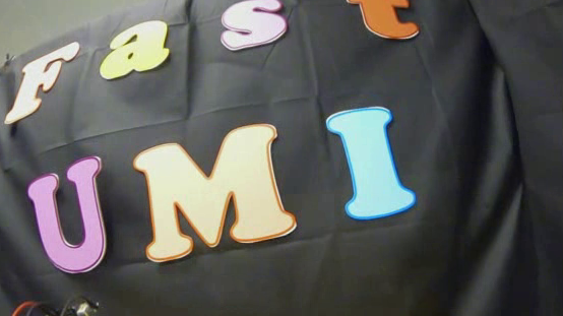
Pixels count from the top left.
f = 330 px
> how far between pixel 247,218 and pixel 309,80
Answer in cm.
About 42.7 centimeters
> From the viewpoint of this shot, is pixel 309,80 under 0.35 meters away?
No
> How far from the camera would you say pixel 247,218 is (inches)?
About 28.5 inches
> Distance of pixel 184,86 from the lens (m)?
About 0.845 meters
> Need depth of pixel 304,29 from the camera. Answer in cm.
About 88.7 centimeters
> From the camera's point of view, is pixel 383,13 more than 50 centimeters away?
Yes
